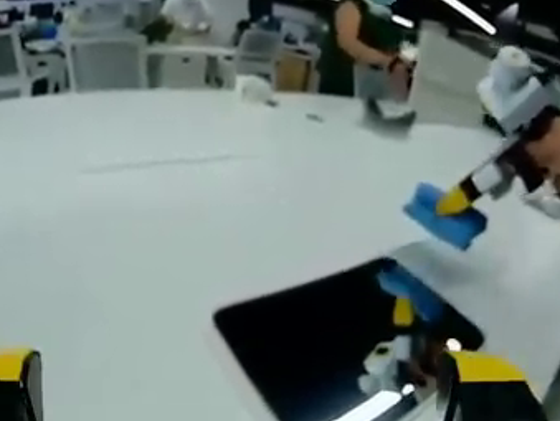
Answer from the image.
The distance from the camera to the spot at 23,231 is 31.4 cm.
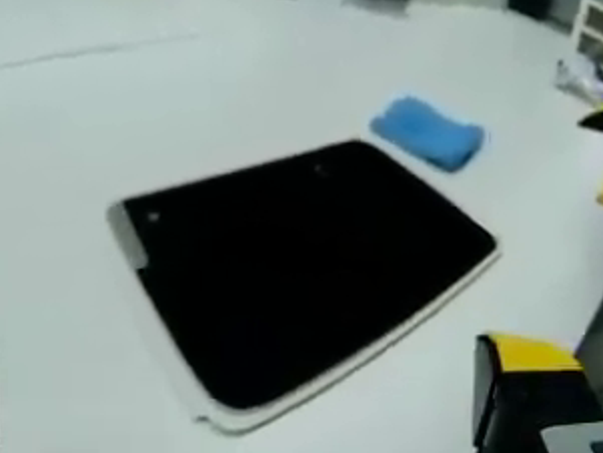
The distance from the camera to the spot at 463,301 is 25.0 cm.
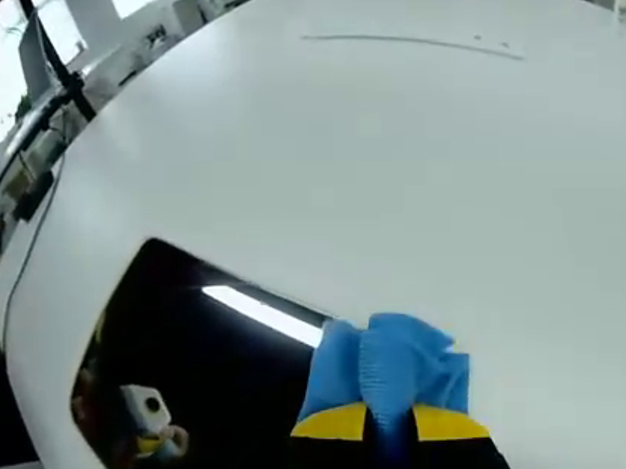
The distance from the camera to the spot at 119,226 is 25.7 cm.
